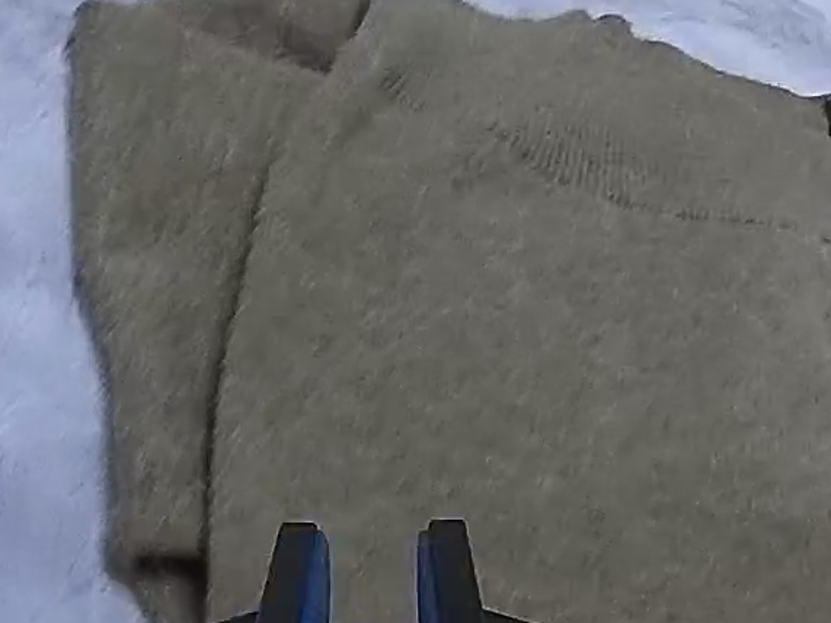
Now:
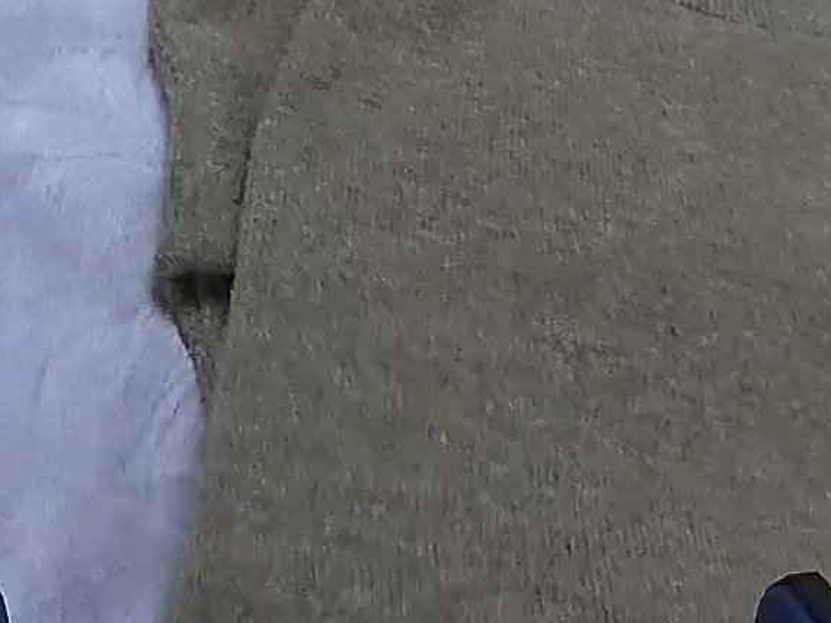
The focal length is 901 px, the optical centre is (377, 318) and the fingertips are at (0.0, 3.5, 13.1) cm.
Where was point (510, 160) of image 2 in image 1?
[454, 408]
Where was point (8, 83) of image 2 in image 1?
out of view
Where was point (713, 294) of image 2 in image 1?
[643, 532]
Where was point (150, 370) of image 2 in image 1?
out of view
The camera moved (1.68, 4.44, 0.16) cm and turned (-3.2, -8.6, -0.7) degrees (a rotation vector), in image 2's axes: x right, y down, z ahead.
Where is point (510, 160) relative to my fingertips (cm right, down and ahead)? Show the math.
In image 1: (454, 408)
Lens distortion: small
With the camera's turn undone = (454, 408) rotated by (3.2, 8.6, 0.7) degrees = (592, 361)
Parallax in y = 361 - 160 = 201 px
Pixels from centre = 361 - 318 = 43 px
Depth = (focal length * move down - pixels from centre * move ahead) / parallax = (901 * 4.44 - 43 * 0.16) / 201 = (4000.44 - 6.88) / 201 = 3993.56 / 201 = 19.9 cm
Right of the camera = (x - centre x) * depth / focal length = (510 - 377) * 19.9 / 901 = 2.9 cm
Down from the camera = (y - centre y) * depth / focal length = (160 - 318) * 19.9 / 901 = -3.5 cm
Offset = (right, down, depth) - fingertips = (2.9, -3.5, 19.9) - (0.0, 3.5, 13.1) = (2.9, -7.0, 6.8) cm
If I closed now, would that point be between the fingertips? no
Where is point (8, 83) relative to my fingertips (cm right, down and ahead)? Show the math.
In image 1: out of view, so can't triangulate
Depth by eye: about 19.0 cm
Right of the camera: about -8.5 cm
Down from the camera: about -5.4 cm
Offset = (right, down, depth) - fingertips = (-8.5, -5.4, 19.0) - (0.0, 3.5, 13.1) = (-8.5, -8.9, 5.9) cm
If I closed now, would that point be between the fingertips? no
